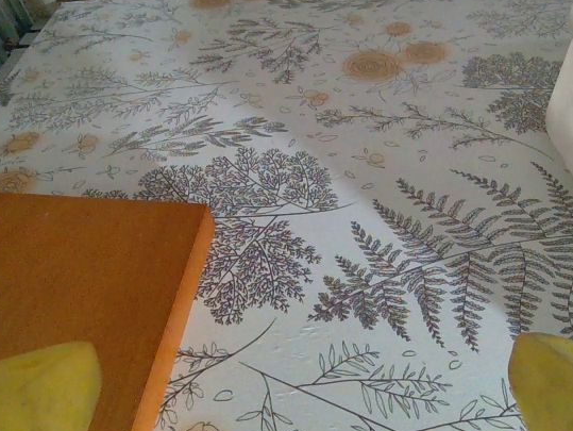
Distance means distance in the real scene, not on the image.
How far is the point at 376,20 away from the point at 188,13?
0.536 ft

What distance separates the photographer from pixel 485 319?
0.535ft

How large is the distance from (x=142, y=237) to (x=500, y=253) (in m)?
0.158

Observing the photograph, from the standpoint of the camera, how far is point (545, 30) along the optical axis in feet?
0.966

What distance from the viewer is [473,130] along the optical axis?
0.234 meters

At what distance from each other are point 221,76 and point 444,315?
216 millimetres

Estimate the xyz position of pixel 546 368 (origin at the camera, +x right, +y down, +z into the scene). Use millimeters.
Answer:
(51, 30, 80)

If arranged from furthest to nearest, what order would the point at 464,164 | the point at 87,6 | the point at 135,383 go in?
the point at 87,6, the point at 464,164, the point at 135,383

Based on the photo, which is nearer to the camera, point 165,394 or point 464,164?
point 165,394

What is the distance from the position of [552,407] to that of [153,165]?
214mm

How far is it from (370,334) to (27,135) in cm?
24.6

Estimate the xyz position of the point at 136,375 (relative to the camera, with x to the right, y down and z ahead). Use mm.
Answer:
(-52, 55, 144)

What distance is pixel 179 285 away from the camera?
16.5cm

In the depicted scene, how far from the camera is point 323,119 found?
9.86 inches

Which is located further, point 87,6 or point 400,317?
point 87,6

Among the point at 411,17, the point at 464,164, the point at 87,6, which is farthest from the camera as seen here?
the point at 87,6

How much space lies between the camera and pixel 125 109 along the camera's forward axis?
27.5 cm

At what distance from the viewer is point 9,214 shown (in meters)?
0.197

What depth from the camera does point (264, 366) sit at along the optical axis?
160mm

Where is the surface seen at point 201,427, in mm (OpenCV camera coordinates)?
(-30, 75, 148)

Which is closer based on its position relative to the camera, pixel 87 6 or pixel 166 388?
pixel 166 388

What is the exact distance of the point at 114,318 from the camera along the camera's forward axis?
0.159 m

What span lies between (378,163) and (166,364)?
143 millimetres
